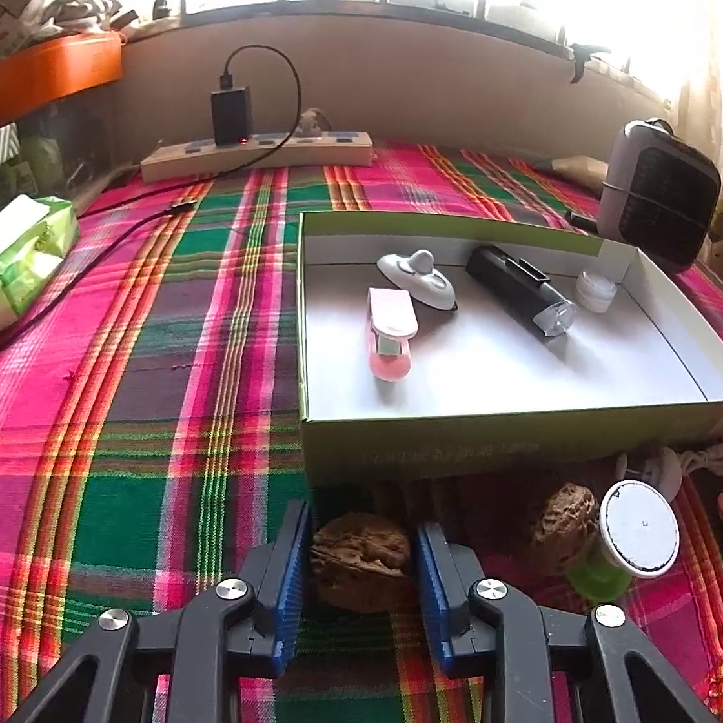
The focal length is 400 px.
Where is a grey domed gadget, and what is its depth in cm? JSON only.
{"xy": [416, 278], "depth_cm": 18.1}
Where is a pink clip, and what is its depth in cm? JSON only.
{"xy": [390, 334], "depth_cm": 14.8}
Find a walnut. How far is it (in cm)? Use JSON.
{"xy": [360, 560], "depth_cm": 10.0}
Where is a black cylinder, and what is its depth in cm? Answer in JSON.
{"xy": [521, 290], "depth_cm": 19.2}
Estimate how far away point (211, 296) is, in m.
0.205
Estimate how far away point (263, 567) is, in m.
0.087
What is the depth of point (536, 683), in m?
0.050
